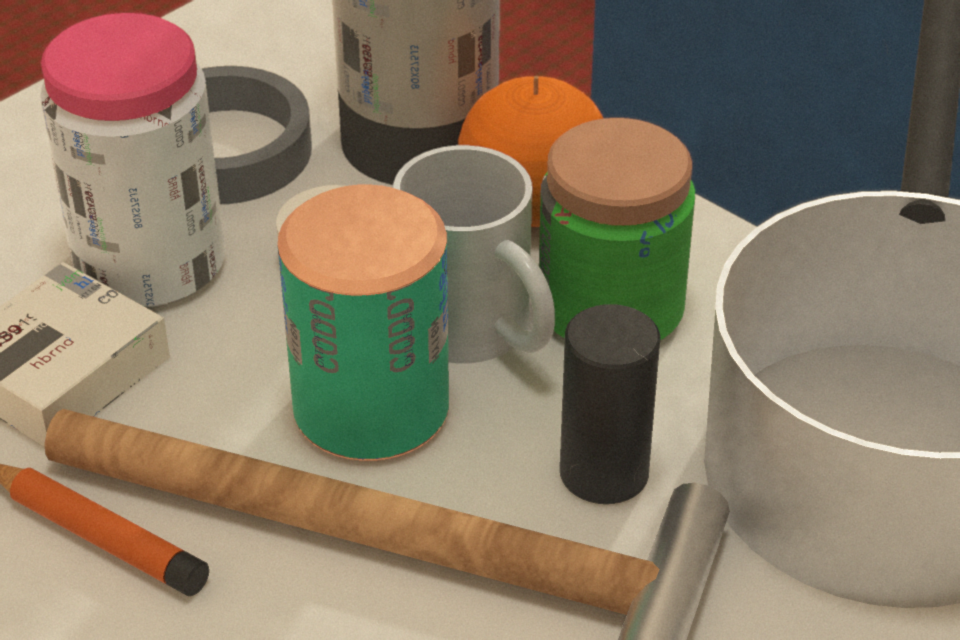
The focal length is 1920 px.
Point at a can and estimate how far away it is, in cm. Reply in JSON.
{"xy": [366, 320], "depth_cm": 82.2}
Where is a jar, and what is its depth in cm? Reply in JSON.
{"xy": [617, 221], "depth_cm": 88.1}
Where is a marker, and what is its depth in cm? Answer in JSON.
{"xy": [106, 529], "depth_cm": 83.4}
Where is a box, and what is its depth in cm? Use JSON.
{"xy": [72, 349], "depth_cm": 90.1}
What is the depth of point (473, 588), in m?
0.83
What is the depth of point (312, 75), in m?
1.12
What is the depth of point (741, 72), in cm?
145.9
